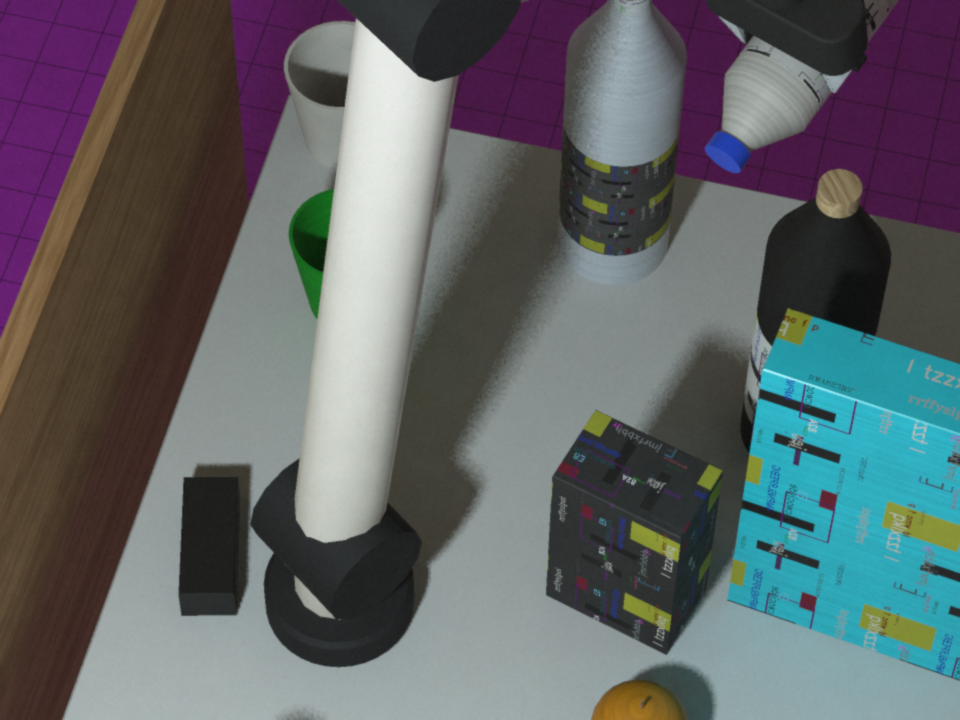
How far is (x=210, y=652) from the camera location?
2.296m

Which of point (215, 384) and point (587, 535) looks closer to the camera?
point (587, 535)

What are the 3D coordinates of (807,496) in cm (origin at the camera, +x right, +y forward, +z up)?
(22.5, 216.7, -9.4)

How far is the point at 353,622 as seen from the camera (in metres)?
2.271

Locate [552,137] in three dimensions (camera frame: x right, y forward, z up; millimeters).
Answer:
(82, 3553, 251)

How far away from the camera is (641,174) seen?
2.361 metres

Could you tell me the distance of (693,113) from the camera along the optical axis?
357.4 cm

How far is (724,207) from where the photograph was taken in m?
2.521

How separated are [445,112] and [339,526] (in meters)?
0.407

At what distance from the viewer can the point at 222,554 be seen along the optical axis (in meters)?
2.303

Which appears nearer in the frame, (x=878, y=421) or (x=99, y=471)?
(x=878, y=421)

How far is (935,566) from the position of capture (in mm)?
2176

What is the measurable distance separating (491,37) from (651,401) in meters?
0.651

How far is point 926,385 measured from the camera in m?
2.058

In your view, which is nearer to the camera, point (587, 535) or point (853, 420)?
point (853, 420)

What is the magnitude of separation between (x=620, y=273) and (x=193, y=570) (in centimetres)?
42.3

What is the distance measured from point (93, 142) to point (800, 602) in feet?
1.991
